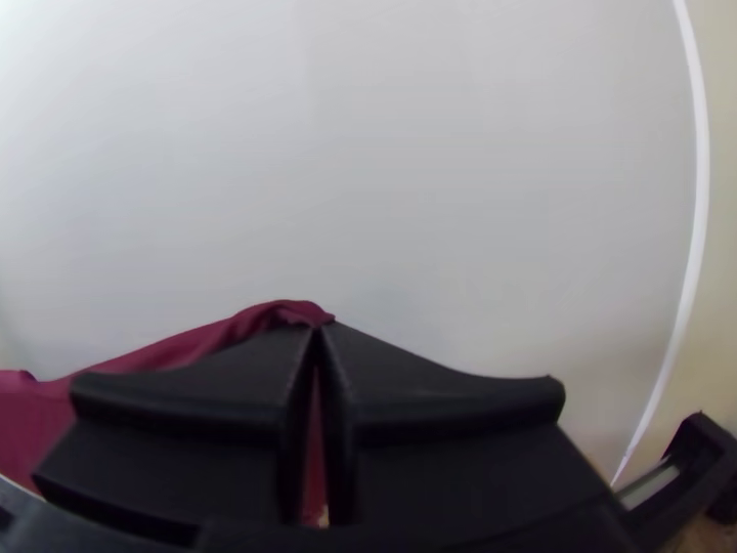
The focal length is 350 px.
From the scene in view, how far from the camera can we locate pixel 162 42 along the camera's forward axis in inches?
11.18

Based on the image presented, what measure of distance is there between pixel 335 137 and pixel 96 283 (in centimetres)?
39.3

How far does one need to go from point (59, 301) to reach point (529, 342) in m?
0.729

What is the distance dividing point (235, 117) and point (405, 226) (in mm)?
225

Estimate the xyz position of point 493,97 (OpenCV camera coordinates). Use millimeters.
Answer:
(147, -193, 341)

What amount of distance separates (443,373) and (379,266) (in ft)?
1.158

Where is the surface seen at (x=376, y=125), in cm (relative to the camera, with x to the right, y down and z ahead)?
(1.1, -15.8, 34.7)

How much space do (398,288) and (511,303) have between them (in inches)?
6.23

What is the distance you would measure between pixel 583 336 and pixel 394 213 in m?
0.370

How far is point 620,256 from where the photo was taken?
0.433 meters

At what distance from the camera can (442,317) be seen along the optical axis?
44.3cm

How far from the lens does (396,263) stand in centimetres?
41.1

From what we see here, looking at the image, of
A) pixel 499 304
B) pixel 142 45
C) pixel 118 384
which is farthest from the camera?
pixel 499 304

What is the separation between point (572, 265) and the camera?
0.431 meters

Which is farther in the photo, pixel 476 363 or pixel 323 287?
pixel 476 363

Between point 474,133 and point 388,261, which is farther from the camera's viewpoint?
point 388,261

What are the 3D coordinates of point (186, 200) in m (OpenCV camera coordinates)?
(-0.211, -0.086, 0.364)

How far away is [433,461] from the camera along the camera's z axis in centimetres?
3.9

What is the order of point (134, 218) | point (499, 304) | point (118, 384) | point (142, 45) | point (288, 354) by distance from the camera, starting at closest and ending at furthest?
1. point (118, 384)
2. point (288, 354)
3. point (142, 45)
4. point (134, 218)
5. point (499, 304)

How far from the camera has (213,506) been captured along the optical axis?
29 millimetres

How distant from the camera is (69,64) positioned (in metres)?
0.270

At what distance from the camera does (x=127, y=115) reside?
0.315m

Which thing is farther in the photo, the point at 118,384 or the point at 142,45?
the point at 142,45
